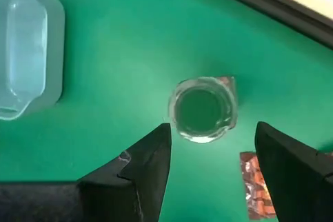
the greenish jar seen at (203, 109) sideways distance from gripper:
0.6 centimetres to the left
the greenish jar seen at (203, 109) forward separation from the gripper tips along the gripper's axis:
3.9 centimetres
